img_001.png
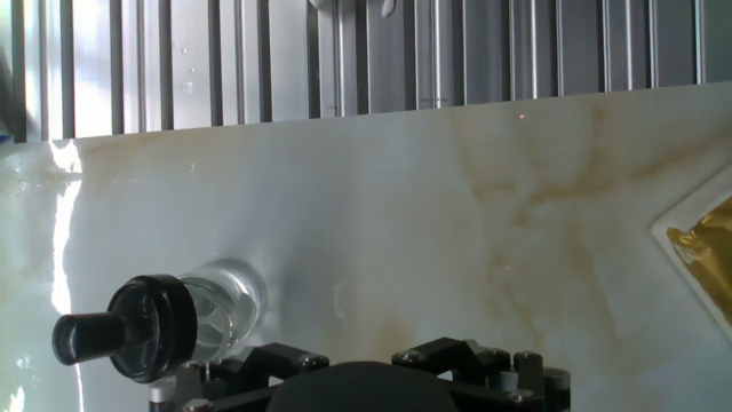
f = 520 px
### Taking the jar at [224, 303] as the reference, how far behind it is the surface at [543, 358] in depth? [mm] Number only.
89

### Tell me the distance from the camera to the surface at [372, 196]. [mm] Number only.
428

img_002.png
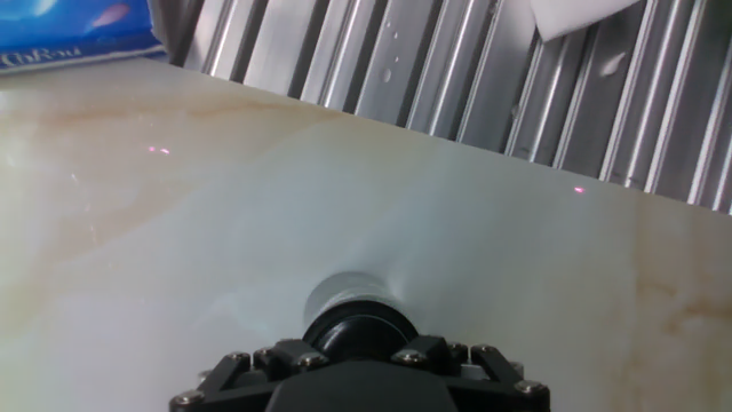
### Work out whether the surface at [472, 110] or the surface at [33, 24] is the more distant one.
surface at [472, 110]

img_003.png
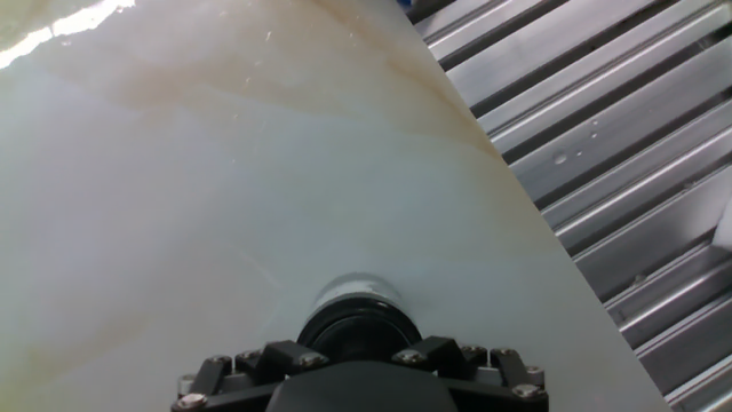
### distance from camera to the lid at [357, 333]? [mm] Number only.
224

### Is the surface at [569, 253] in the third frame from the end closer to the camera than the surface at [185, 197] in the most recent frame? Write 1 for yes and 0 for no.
0

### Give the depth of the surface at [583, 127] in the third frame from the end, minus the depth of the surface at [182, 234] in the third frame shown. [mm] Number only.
76

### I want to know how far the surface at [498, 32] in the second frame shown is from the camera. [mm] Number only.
388

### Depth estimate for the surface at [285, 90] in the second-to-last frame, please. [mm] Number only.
364

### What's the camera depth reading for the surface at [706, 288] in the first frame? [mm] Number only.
397

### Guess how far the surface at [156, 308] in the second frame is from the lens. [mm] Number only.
349

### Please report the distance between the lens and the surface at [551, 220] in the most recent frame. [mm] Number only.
365

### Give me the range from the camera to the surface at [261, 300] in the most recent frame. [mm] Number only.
355

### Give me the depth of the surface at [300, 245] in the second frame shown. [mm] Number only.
363

